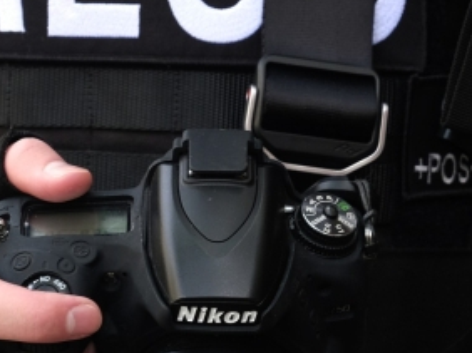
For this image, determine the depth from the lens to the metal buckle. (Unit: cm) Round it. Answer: Its depth is about 69cm.
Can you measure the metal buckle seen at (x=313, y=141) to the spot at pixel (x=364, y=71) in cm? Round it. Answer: 3cm
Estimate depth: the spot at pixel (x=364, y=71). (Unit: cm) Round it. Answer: The camera is 69cm from the spot at pixel (x=364, y=71).
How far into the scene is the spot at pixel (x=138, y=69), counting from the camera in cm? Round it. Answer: 71cm.
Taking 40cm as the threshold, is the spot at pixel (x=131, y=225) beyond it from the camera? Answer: yes
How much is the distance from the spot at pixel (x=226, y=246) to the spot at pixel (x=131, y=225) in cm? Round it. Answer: 5cm
